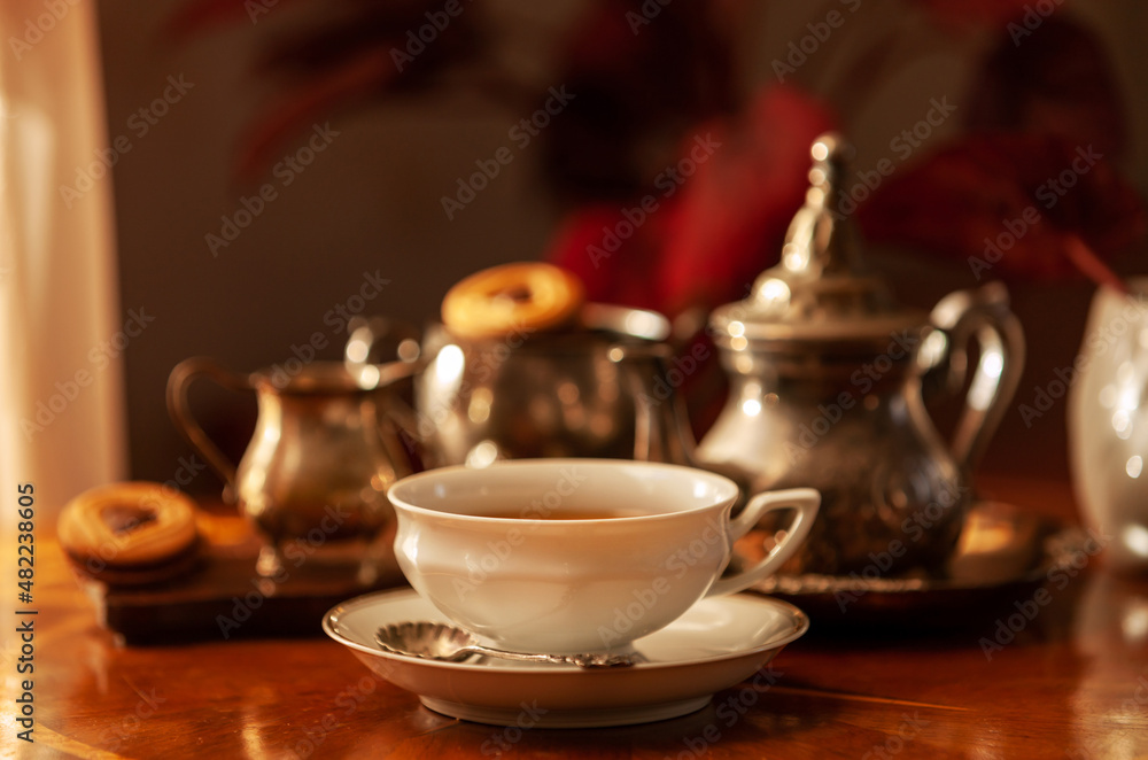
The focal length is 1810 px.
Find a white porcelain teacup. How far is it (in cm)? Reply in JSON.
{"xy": [578, 545], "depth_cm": 54.2}
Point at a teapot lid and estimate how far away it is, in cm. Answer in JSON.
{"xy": [817, 276], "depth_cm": 67.5}
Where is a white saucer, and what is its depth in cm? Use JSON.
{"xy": [574, 689], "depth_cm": 53.9}
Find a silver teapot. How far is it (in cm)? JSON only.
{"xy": [859, 393], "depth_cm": 65.6}
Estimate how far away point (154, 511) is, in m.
0.689
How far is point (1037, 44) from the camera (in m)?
1.098
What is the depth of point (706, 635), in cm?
59.6
